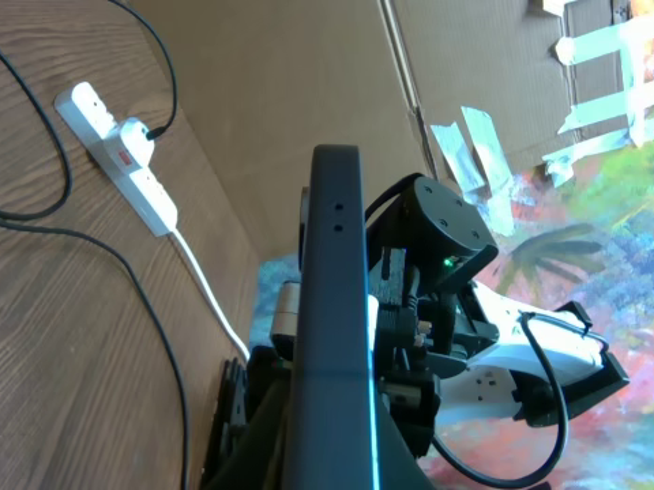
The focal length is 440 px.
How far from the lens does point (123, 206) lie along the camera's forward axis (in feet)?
1.746

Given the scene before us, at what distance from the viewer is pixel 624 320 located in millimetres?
1245

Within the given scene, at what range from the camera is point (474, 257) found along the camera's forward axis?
0.270 m

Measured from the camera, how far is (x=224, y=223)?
88.5 centimetres

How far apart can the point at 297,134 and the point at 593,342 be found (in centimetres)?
66.4

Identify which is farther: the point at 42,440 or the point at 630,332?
the point at 630,332

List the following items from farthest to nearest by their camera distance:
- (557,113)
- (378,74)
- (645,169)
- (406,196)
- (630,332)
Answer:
1. (630,332)
2. (645,169)
3. (557,113)
4. (378,74)
5. (406,196)

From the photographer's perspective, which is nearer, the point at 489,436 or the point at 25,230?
the point at 25,230

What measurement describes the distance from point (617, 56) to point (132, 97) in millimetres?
926

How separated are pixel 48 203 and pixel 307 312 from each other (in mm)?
419

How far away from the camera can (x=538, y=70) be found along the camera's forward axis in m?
0.906

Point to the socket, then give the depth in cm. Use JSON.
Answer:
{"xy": [127, 161], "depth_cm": 49.7}

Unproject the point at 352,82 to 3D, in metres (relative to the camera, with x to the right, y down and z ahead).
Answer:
(0.049, -0.323, 0.882)

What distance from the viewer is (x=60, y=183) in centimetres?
42.9

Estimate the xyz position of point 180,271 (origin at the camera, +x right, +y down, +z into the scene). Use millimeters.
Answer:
(-211, 38, 625)

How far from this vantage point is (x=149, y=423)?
17.07 inches

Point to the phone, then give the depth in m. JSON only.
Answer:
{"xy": [335, 272], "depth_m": 0.082}

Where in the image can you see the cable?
[147, 304]

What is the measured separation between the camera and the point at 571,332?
0.425 metres

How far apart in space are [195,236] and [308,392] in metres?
0.688
